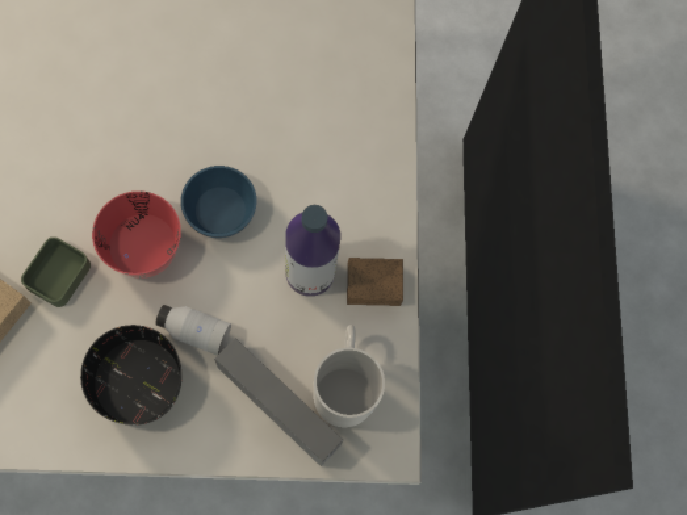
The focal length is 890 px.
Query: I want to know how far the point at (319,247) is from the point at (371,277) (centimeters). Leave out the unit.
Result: 15.6
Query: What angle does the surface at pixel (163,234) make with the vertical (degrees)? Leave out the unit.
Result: 89
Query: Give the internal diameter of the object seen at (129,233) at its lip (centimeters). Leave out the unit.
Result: 11.5
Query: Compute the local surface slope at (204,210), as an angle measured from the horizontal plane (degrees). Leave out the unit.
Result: 0
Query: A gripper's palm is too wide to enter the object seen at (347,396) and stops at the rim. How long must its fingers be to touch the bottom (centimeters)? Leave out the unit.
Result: 10.2
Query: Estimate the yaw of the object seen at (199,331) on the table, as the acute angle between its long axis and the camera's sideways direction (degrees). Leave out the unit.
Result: 20
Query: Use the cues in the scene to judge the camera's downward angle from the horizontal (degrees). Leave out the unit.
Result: 71
